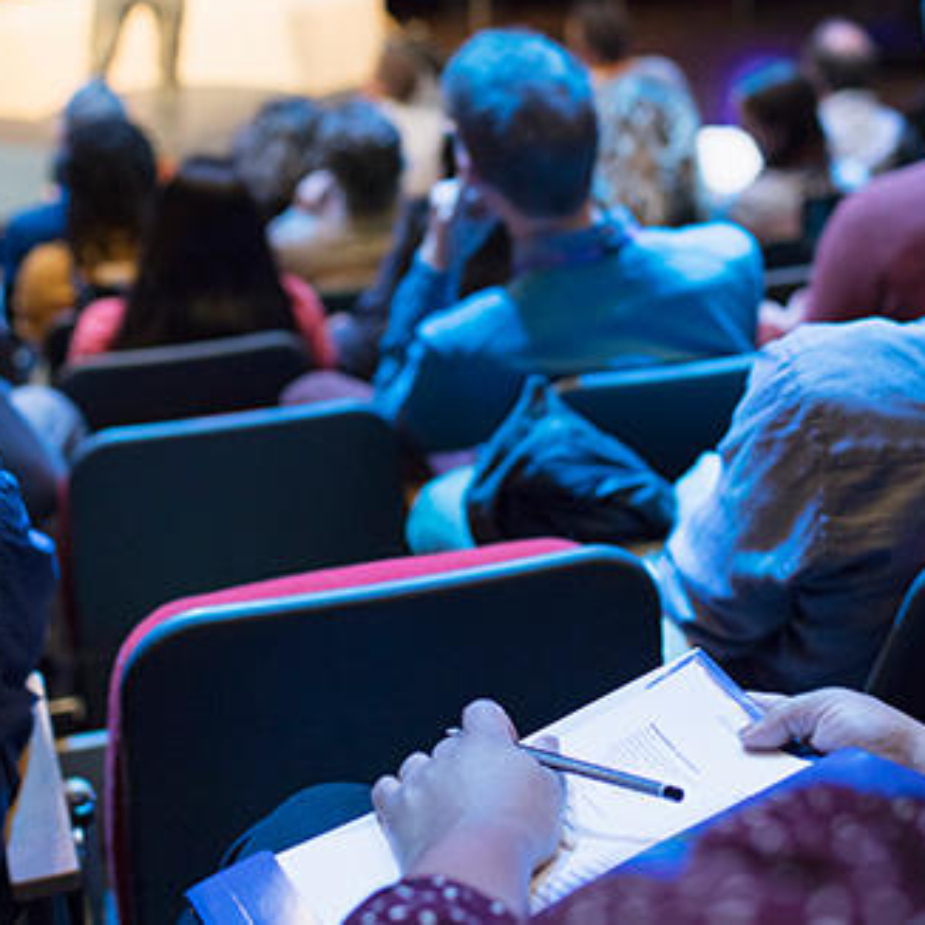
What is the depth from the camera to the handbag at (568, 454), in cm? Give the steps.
Edge pixels: (464, 493), (673, 493)
Real size across the line of sight ≈ 24.6 cm
Size in pixels = 673 - 464 = 209 px
Focal length ≈ 1250 px
Depth = focal length · real size / size in pixels = 1250 · 24.6 / 209 = 147.1 cm
